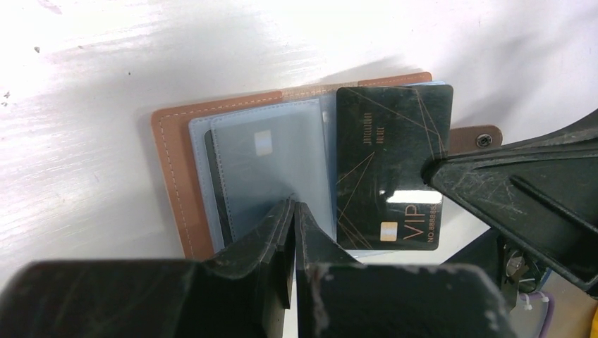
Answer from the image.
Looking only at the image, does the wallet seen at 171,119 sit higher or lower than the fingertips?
Higher.
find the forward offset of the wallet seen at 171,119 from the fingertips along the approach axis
About 11 mm.
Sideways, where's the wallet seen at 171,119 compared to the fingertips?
Left by 48 mm.
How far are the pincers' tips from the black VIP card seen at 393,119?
About 64 mm.
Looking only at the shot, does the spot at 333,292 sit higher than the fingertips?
No.
